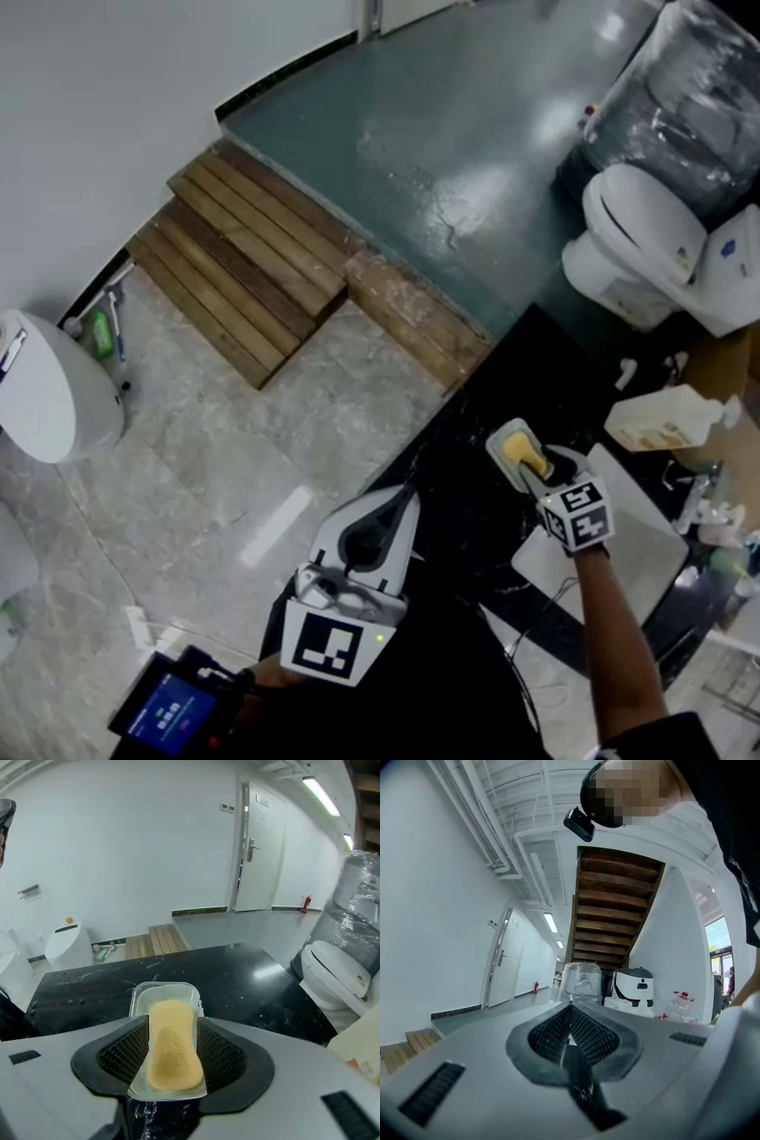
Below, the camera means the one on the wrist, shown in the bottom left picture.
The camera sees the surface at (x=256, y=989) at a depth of 21 centimetres.
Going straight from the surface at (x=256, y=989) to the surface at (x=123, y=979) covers 23 centimetres.
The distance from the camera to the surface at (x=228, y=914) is 203 centimetres.
